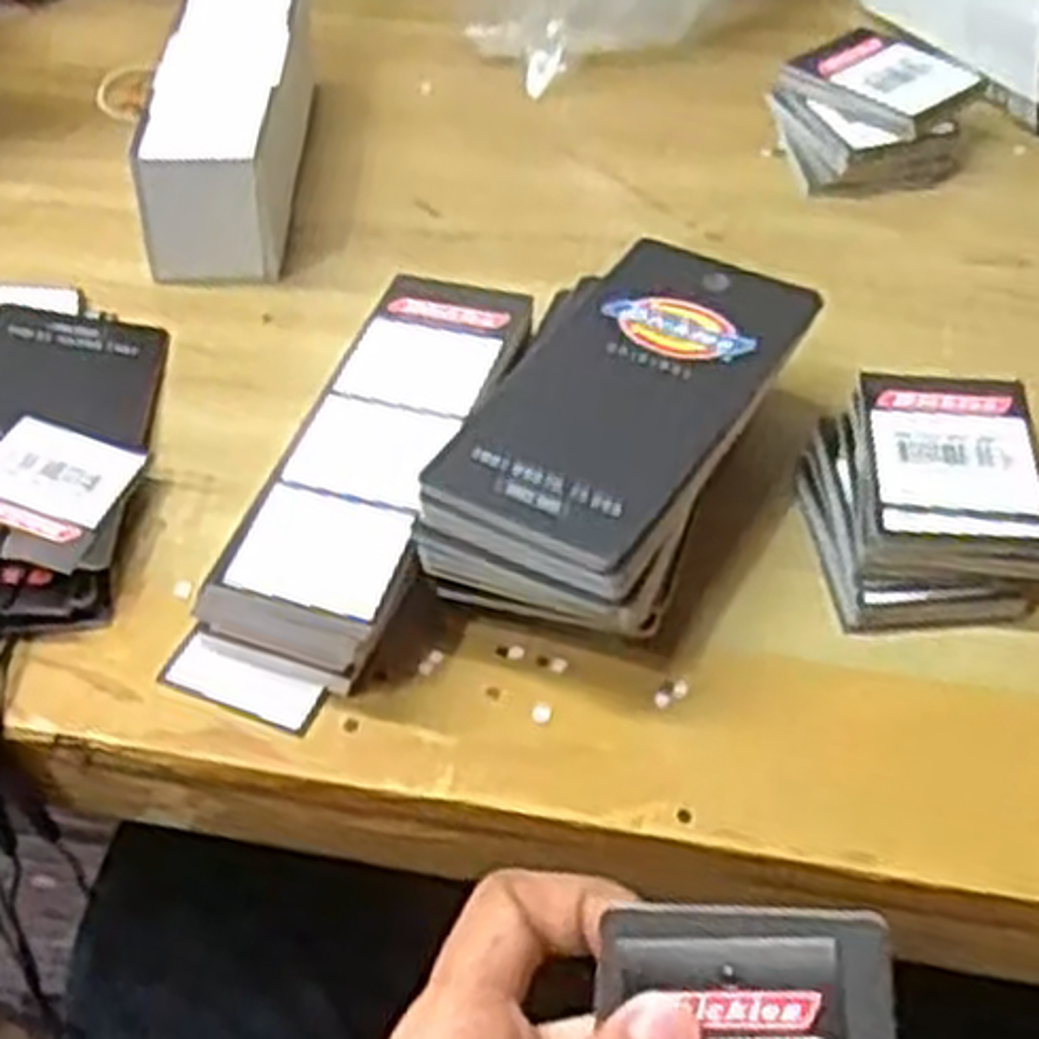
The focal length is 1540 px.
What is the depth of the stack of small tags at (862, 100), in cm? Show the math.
Edge pixels: (767, 94), (980, 94)
Physical size ≈ 6.8 cm
Size in the image = 980 - 767 = 213 px
Depth = focal length × physical size / size in the image = 1540 × 6.8 / 213 = 49.2 cm
